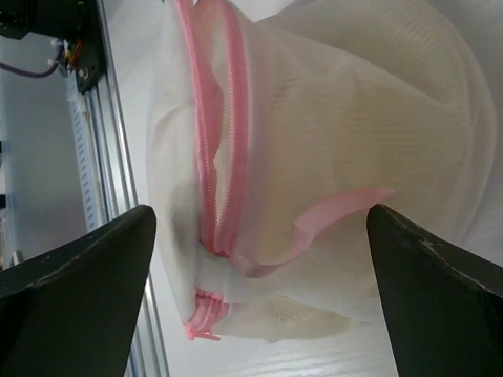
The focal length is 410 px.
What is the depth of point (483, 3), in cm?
19.0
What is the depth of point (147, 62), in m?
0.421
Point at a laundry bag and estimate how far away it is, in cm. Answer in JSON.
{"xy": [317, 112], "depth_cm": 13.8}
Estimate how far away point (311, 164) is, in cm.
13.7
